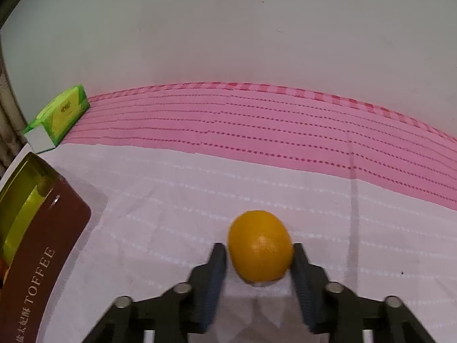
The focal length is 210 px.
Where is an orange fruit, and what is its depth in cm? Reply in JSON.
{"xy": [259, 241], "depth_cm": 10.1}
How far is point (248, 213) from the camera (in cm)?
11.4
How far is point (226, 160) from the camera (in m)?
0.177
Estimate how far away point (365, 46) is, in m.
0.183
